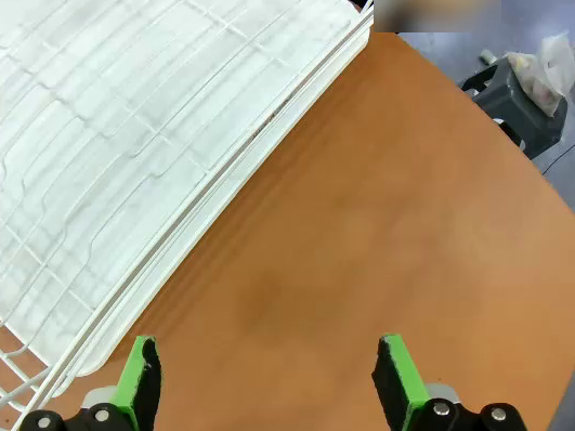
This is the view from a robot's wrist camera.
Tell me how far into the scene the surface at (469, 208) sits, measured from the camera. 350 millimeters
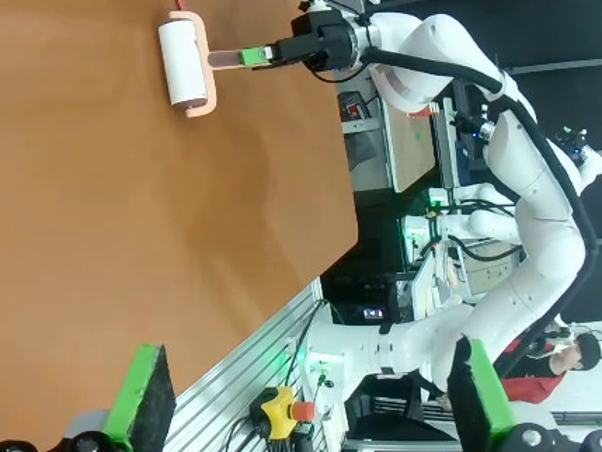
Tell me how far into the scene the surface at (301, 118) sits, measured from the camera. 984 millimeters
